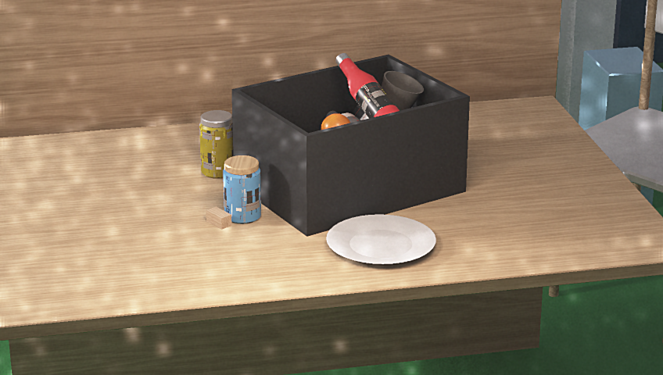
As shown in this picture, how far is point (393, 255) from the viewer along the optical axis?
3.10 meters

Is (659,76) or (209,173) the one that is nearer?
(209,173)

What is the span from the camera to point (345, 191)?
3.20 metres

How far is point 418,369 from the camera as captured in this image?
4107 millimetres

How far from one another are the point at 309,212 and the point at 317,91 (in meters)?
0.37

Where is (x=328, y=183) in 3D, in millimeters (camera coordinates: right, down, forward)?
(-5, -7, 3168)

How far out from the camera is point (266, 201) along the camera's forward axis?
130.01 inches

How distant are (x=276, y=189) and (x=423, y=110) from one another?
1.125 ft

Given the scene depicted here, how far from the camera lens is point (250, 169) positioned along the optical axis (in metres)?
3.19

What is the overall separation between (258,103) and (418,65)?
0.67 meters

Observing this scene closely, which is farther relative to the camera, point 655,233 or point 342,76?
point 342,76

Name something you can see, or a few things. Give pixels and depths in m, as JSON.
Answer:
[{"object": "cup", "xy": [401, 89], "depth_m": 3.341}]

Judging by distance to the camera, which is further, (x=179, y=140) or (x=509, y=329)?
(x=509, y=329)

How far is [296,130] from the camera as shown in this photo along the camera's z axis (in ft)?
10.25

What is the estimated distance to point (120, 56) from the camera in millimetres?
3637

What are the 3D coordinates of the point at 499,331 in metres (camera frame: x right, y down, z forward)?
(0.442, 0.380, 4.164)

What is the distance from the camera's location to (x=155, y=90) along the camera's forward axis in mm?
3688

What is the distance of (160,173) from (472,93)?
0.84m
